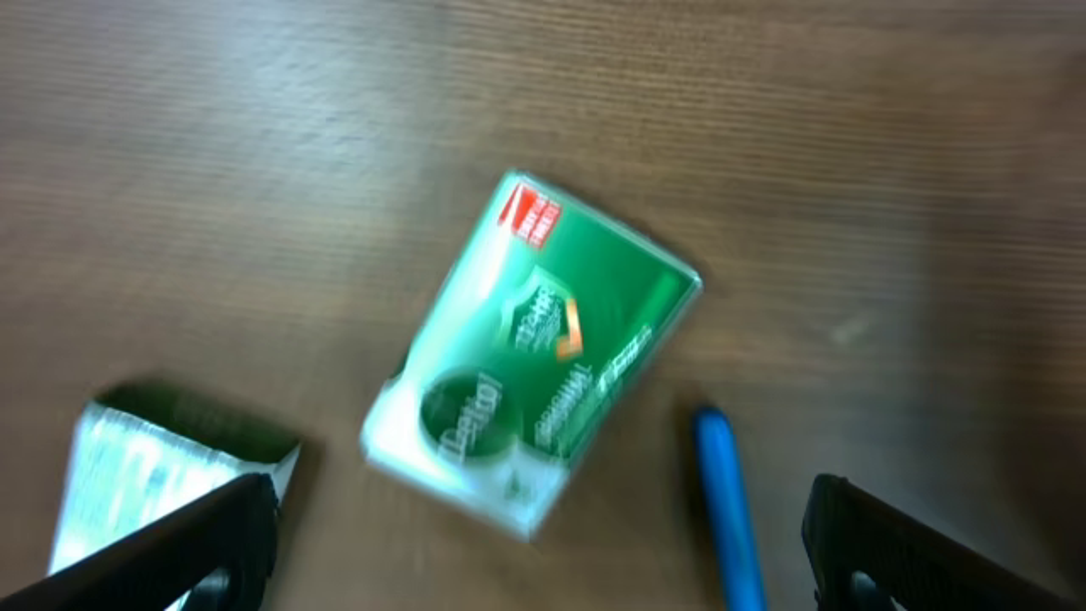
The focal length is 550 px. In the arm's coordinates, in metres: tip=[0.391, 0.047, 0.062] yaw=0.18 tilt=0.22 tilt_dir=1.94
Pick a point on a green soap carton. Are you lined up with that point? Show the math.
Green soap carton: at (567, 296)
Going straight down, the gripper lands at: (547, 392)
Error right in the image ≈ 0.005 m
Error up in the image ≈ 0.026 m
Image right, in the arm's axes = (cos(yaw), sin(yaw)) = (cos(0.18), sin(0.18)) = (0.984, 0.179)
Image up, in the arm's axes = (-sin(yaw), cos(yaw)) = (-0.179, 0.984)
Move = error right * image right + error up * image up = 0.005 * (0.984, 0.179) + 0.026 * (-0.179, 0.984) = (0.000, 0.026) m
New position = tip + move = (0.391, 0.047) + (0.000, 0.026) = (0.391, 0.073) m
Distance to move = sqrt(0.000^2 + 0.026^2) = 0.026 m
Lined up (within 0.02 m)? 0.026 >= 0.02, so no
